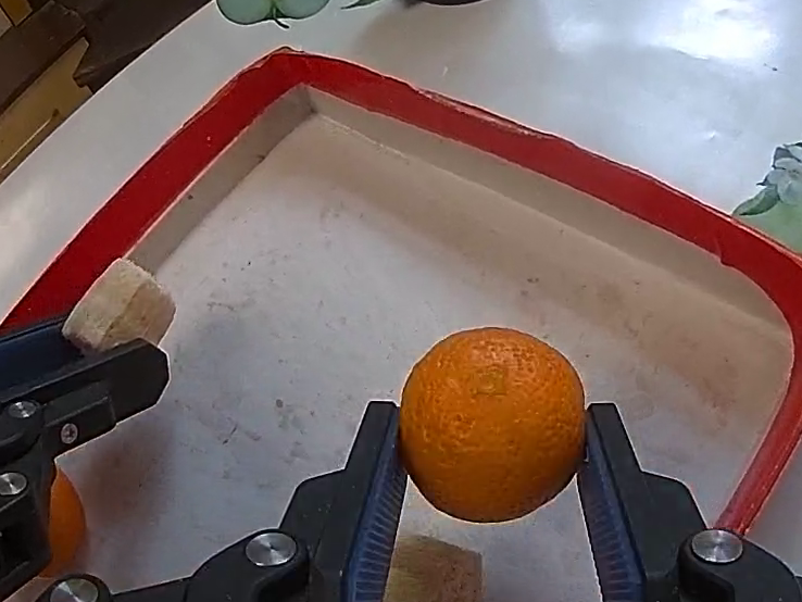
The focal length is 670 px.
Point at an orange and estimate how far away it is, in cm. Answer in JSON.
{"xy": [491, 438], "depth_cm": 10.3}
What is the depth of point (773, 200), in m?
0.183
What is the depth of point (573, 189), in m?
0.178
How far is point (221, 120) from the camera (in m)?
0.223
